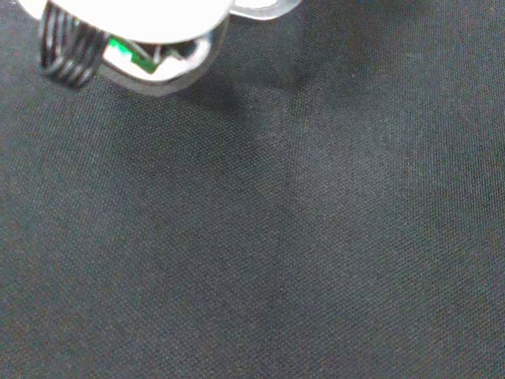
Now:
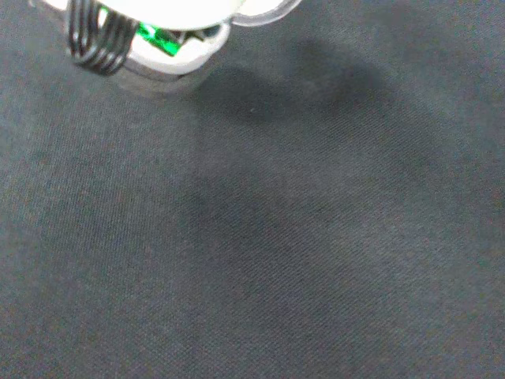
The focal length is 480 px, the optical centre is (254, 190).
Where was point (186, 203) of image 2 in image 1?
[272, 167]
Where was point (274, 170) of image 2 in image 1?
[372, 145]
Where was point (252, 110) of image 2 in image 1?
[354, 72]
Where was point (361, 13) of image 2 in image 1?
out of view
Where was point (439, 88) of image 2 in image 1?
out of view
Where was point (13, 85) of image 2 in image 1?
out of view
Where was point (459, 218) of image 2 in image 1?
out of view
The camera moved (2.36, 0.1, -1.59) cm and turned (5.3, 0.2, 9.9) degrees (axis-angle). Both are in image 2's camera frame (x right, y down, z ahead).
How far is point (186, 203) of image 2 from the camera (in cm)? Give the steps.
Same point in image 1: (272, 167)
Lens distortion: small
Without the rotation = (272, 167) rotated by (-5.3, -0.2, -9.9) degrees = (270, 209)
Parallax in x = 270 - 186 = 84 px
Pixels from centre = 270 - 254 = 16 px
Depth = (focal length * move right - pixels from centre * move ahead) / parallax = (480 * 2.36 - 16 * (-1.59)) / 84 = (1132.8 - (-25.44)) / 84 = 1158.24 / 84 = 13.8 cm
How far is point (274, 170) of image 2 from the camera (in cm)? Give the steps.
Same point in image 1: (372, 145)
Lens distortion: small
Without the rotation = (372, 145) rotated by (-5.3, -0.2, -9.9) degrees = (364, 170)
Parallax in x = 364 - 274 = 90 px
Pixels from centre = 364 - 254 = 110 px
Depth = (focal length * move right - pixels from centre * move ahead) / parallax = (480 * 2.36 - 110 * (-1.59)) / 90 = (1132.8 - (-174.9)) / 90 = 1307.7 / 90 = 14.5 cm
